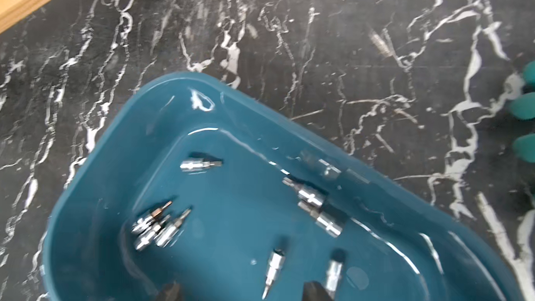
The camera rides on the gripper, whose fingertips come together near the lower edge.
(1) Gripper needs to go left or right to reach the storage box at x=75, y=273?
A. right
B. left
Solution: B
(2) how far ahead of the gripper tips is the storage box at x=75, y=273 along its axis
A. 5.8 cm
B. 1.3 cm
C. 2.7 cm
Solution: A
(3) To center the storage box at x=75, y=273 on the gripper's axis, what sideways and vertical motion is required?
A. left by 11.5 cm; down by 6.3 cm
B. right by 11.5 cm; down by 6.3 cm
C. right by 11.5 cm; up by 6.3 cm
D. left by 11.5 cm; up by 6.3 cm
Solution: A
